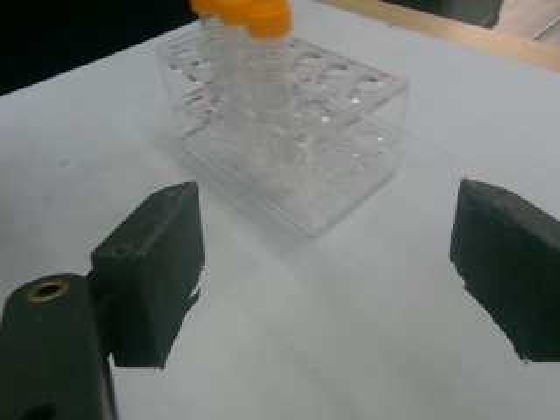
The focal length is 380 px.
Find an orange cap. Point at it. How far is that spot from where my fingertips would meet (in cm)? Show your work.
Where the fingertips would meet: pixel (330, 232), depth ≈ 11.2 cm
Orange cap: pixel (273, 30), depth ≈ 16.9 cm
Ahead = object depth - fingertip depth = 16.9 - 11.2 = 5.7 cm
Right of the fingertips ≈ -2.1 cm
Down from the fingertips ≈ -8.6 cm
Total distance = √(ahead² + right² + down²) = √(5.7² + (-2.1)² + (-8.6)²) = 10.5 cm
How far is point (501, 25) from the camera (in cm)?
198.1
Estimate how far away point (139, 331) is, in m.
0.07
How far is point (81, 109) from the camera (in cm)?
34.8
